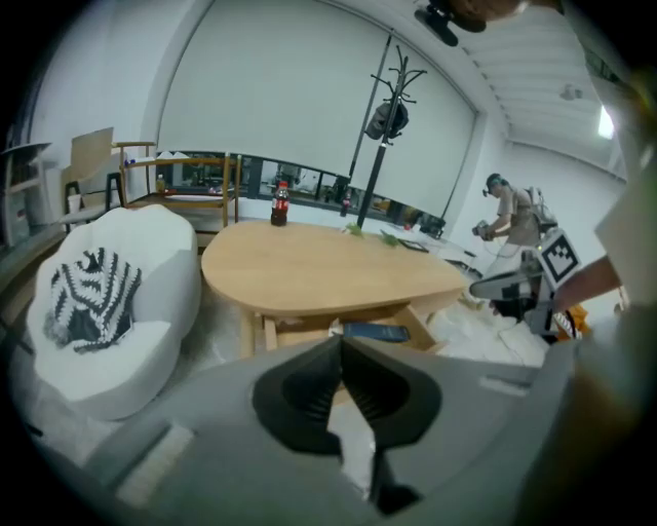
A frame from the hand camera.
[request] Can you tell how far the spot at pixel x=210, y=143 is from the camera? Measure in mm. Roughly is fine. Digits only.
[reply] 816
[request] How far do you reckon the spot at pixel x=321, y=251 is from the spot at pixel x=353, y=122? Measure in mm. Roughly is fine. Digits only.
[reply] 1354
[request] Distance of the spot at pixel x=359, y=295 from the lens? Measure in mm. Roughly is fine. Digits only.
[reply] 293
